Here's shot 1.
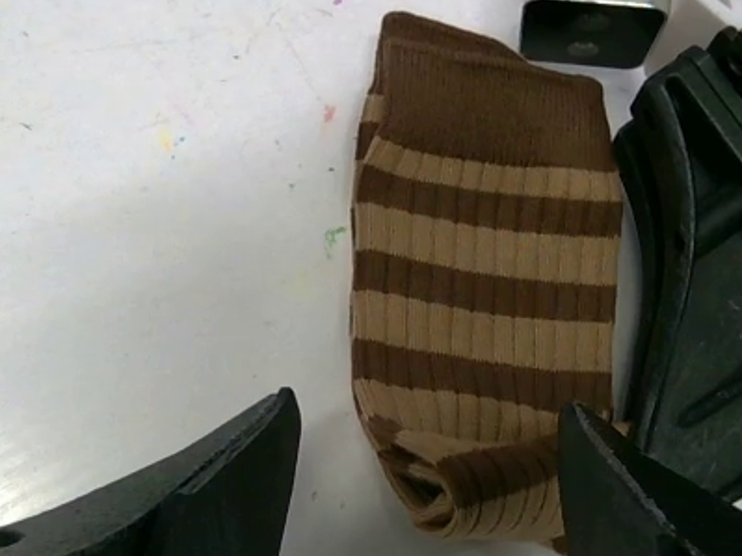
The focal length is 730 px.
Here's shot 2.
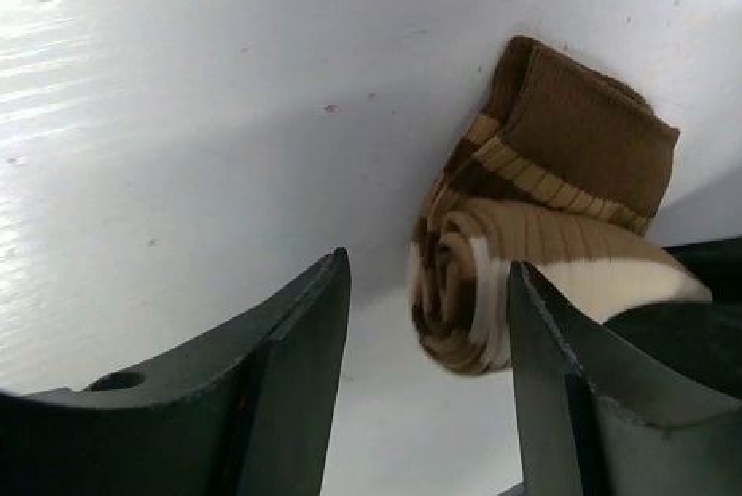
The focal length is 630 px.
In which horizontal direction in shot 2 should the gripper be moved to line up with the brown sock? right
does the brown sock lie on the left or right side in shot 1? right
